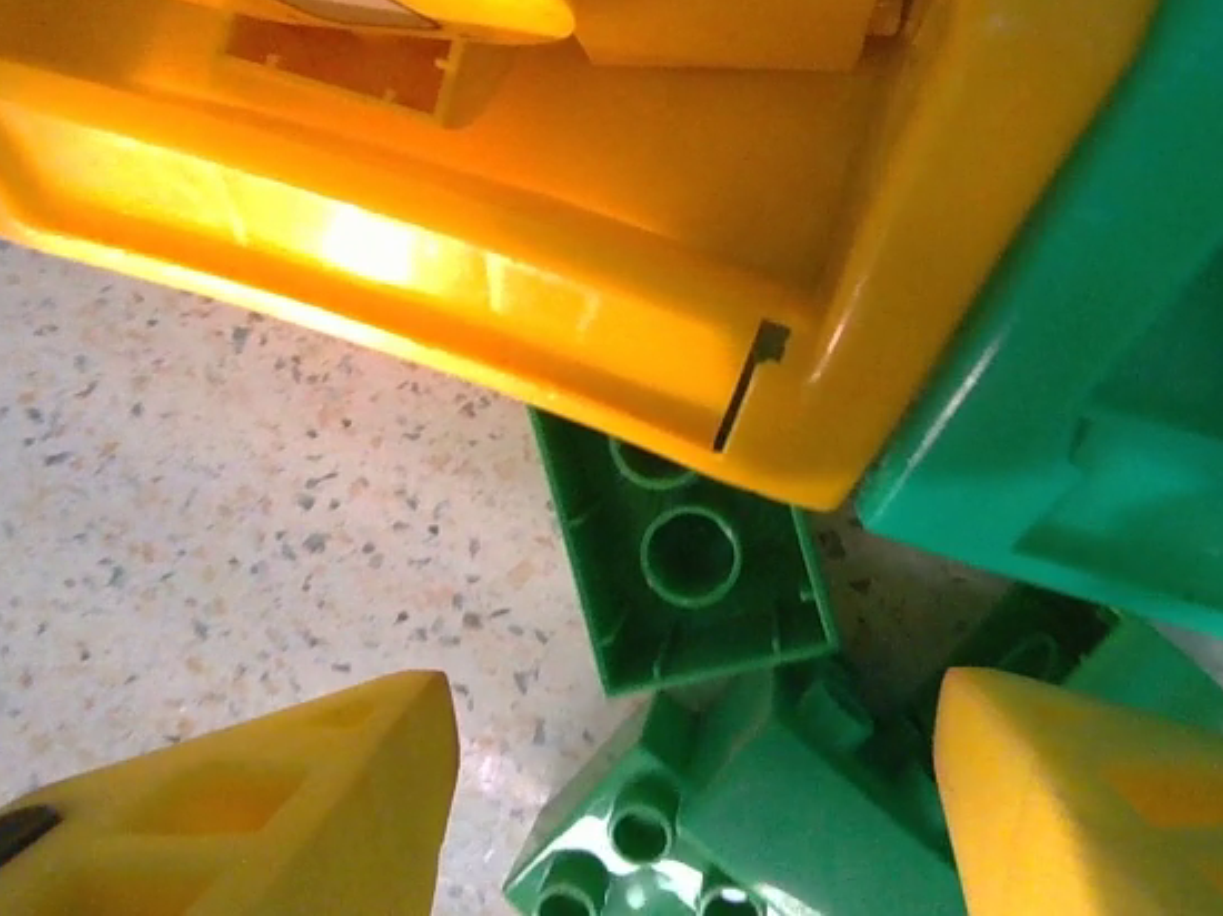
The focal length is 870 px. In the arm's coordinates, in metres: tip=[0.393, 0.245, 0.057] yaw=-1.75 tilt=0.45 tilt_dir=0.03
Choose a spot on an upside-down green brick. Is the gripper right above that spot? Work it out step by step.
Upside-down green brick: at (690, 561)
Going straight down, the gripper lands at: (708, 655)
Offset right in the picture ≈ -0.003 m
Offset up in the picture ≈ 0.011 m
Picture right, in the arm's axes = (cos(yaw), sin(yaw)) = (cos(-1.75), sin(-1.75)) = (-0.178, -0.984)
Picture up, in the arm's axes = (-sin(yaw), cos(yaw)) = (0.984, -0.178)
Move = offset right × picture right + offset up × picture up = -0.003 × (-0.178, -0.984) + 0.011 × (0.984, -0.178) = (0.011, 0.001) m
Goal = tip + move = (0.393, 0.245) + (0.011, 0.001) = (0.404, 0.246) m
Length of the move = √(0.011² + 0.001²) = 0.011 m
Lined up (within 0.02 m)? 0.011 < 0.02, so yes
